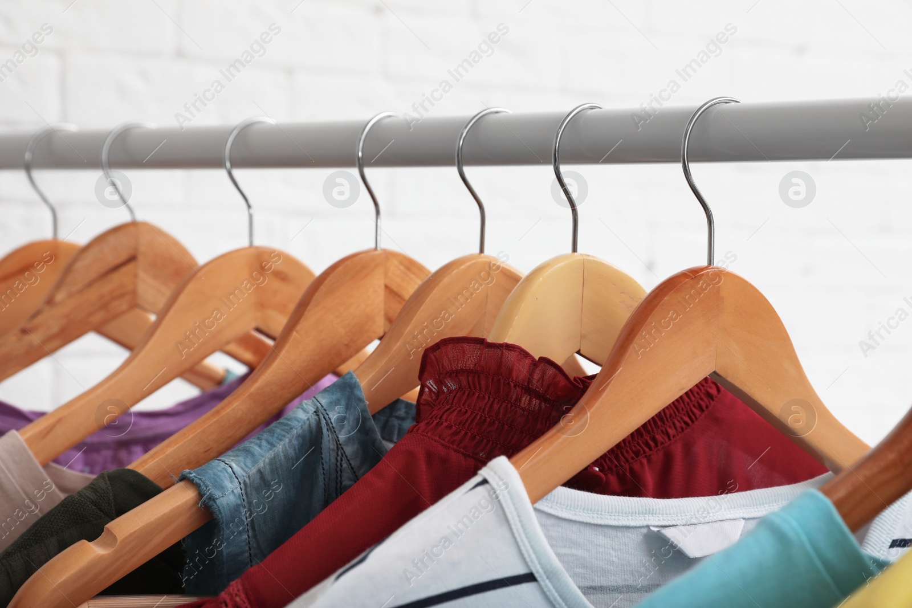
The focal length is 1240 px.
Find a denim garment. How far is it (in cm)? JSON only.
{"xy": [285, 480], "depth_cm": 57.2}
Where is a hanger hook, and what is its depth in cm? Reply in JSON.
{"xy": [691, 179], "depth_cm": 53.6}
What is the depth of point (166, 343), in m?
0.684
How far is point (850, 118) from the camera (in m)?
0.476
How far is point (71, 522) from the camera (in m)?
0.553
